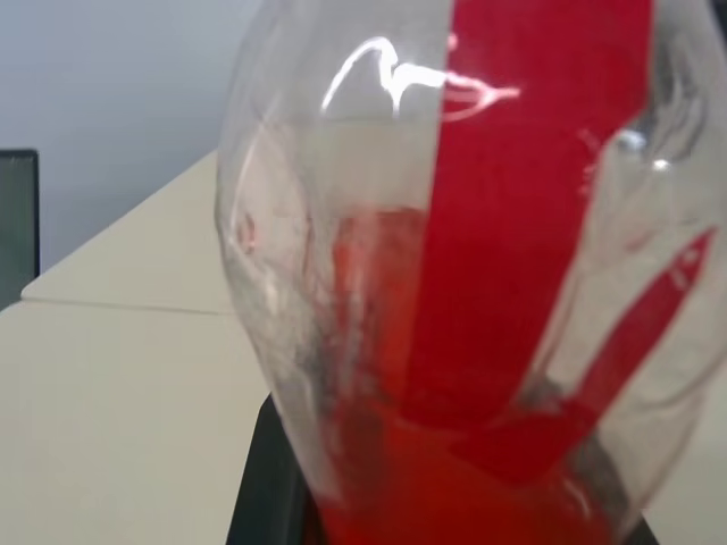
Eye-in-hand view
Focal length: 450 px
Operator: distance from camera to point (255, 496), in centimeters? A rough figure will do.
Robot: ~6 cm.
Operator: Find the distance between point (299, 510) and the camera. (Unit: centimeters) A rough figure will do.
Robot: ~6 cm.
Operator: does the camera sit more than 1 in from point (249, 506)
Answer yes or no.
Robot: Yes.
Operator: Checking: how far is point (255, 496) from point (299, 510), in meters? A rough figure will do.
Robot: ~0.01 m.
